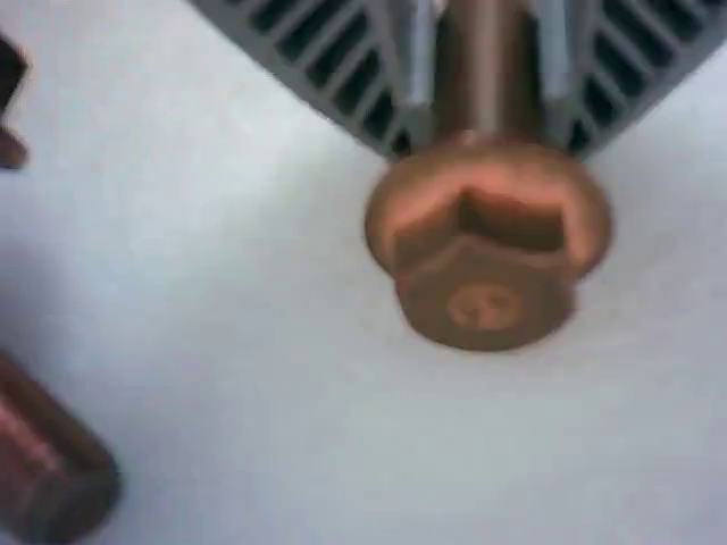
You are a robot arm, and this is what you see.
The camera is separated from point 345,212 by 4 in.
